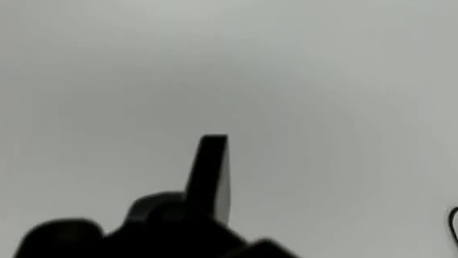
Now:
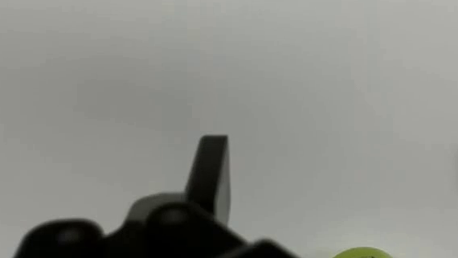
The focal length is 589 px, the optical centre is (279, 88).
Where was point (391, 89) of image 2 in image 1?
[347, 252]
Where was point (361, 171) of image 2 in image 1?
out of view
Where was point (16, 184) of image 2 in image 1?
out of view
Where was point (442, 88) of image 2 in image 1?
[393, 252]
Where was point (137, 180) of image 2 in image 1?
out of view
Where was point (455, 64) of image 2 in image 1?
[405, 231]
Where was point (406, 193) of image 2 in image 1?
out of view
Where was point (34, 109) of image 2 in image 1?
out of view
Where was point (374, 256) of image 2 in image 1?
out of view
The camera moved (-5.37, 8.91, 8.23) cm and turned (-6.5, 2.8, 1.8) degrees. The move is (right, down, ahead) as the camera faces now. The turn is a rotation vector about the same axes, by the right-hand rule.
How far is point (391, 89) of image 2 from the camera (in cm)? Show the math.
In image 1: (347, 252)
Lens distortion: small
Corrected for the turn = (347, 252) rotated by (6.5, -2.8, -1.8) degrees = (321, 180)
Disparity in y = 180 - 89 = 91 px
Pixels from centre = 180 - 88 = 92 px
Depth = (focal length · move down - pixels from centre · move ahead) / disparity = (589 · 8.91 - 92 · 8.23) / 91 = (5247.99 - 757.16) / 91 = 4490.83 / 91 = 49.3 cm
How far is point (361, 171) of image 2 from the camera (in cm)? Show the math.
In image 1: out of view, so can't triangulate
Depth ≈ 51.3 cm
